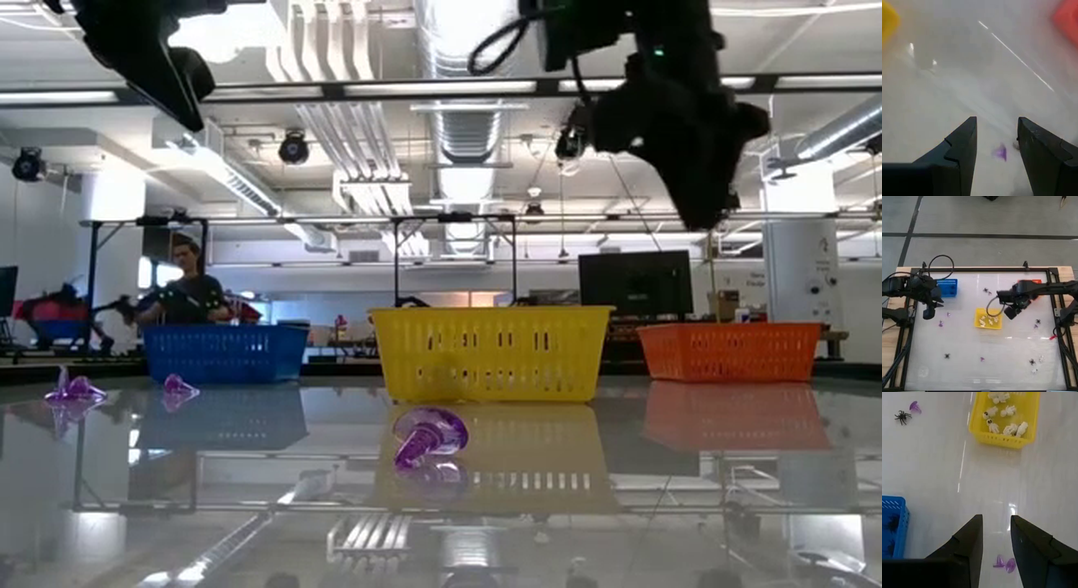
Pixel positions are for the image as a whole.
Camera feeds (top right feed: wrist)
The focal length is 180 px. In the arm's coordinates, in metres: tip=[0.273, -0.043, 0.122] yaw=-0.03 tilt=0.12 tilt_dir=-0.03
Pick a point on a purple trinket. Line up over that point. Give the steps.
Purple trinket: at (1000, 152)
Going straight down, the gripper lands at: (982, 76)
Gap right in the image ≈ 0.029 m
Gap up in the image ≈ -0.122 m
Image right, in the arm's axes = (cos(yaw), sin(yaw)) = (cos(-0.03), sin(-0.03)) = (1.000, -0.030)
Image up, in the arm's axes = (-sin(yaw), cos(yaw)) = (0.030, 1.000)
Move = gap right · image right + gap up · image up = 0.029 · (1.000, -0.030) + (-0.122) · (0.030, 1.000) = (0.025, -0.123) m
New position = tip + move = (0.273, -0.043) + (0.025, -0.123) = (0.298, -0.166) m
Distance to move = √(0.025² + (-0.123)²) = 0.126 m
Lined up before moving (within 0.02 m)? 0.126 ≥ 0.02, so no
